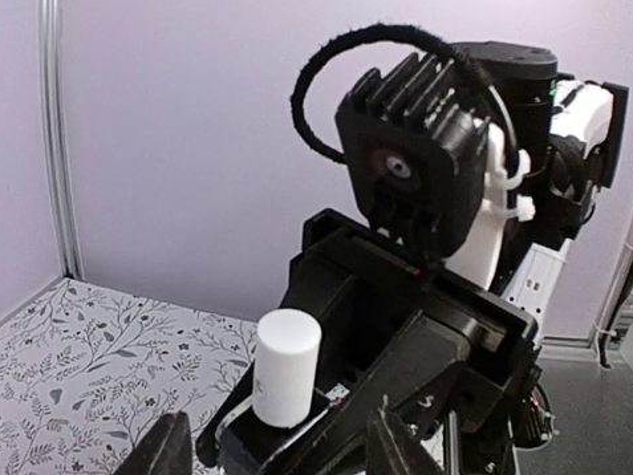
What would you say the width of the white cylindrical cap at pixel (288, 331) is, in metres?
Measured across, the white cylindrical cap at pixel (288, 331) comes to 0.015 metres.
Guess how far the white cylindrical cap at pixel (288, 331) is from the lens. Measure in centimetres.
From the lens, the white cylindrical cap at pixel (288, 331) is about 10.5 centimetres away.
